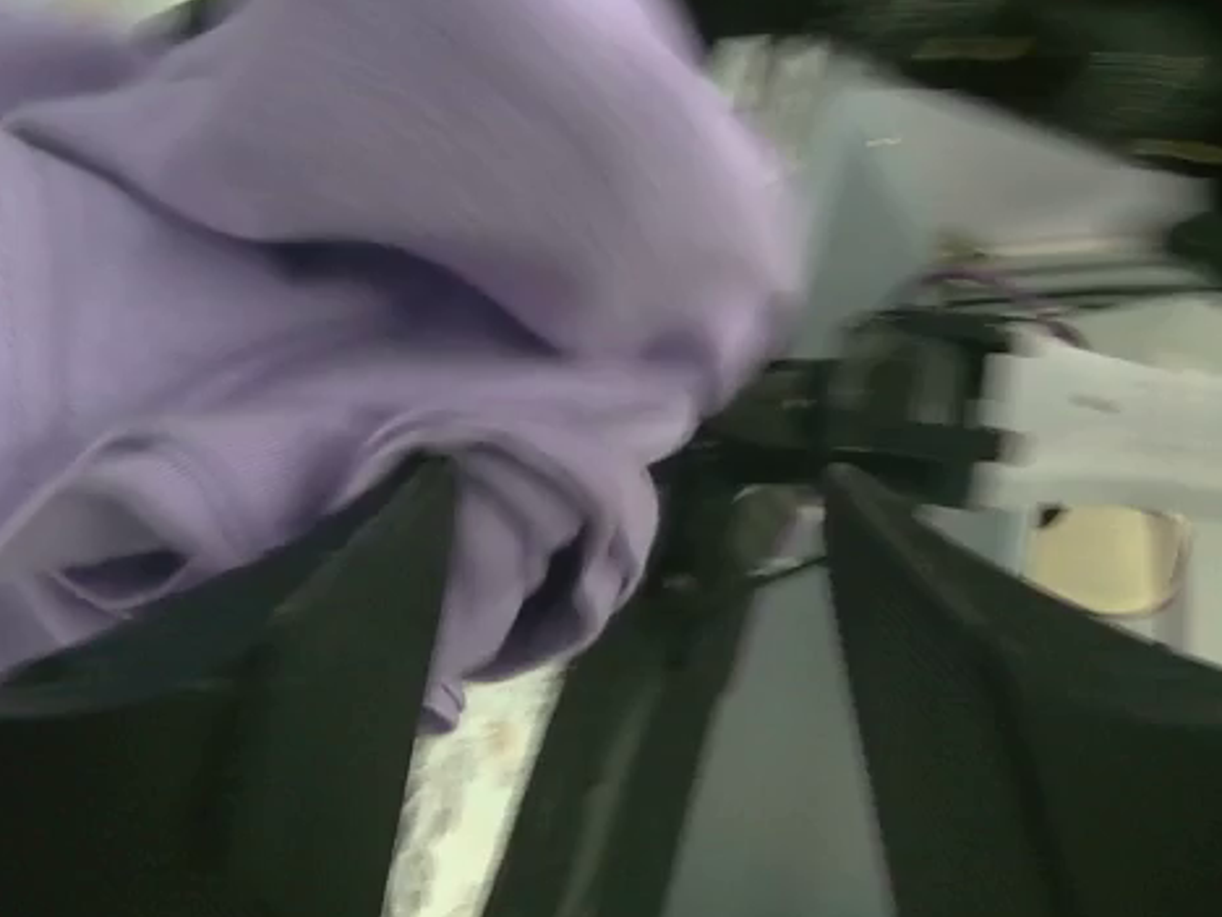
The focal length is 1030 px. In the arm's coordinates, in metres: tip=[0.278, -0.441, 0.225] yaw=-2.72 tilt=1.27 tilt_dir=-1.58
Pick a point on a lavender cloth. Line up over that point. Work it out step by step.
Lavender cloth: pixel (90, 367)
Spot straight below the gripper: (37, 501)
Offset right in the image: about -0.026 m (measured in the arm's xy plane; from this camera angle, the point appears right of the landing spot)
Offset up in the image: about 0.025 m
Image right, in the arm's axes = (cos(yaw), sin(yaw)) = (cos(-2.72), sin(-2.72)) = (-0.912, -0.409)
Image up, in the arm's axes = (-sin(yaw), cos(yaw)) = (0.409, -0.912)
Move = offset right * image right + offset up * image up = -0.026 * (-0.912, -0.409) + 0.025 * (0.409, -0.912) = (0.034, -0.012) m
New position = tip + move = (0.278, -0.441) + (0.034, -0.012) = (0.312, -0.453) m
Distance to move = sqrt(0.034^2 + (-0.012)^2) = 0.036 m
Lined up before moving (within 0.02 m)? 0.036 >= 0.02, so no
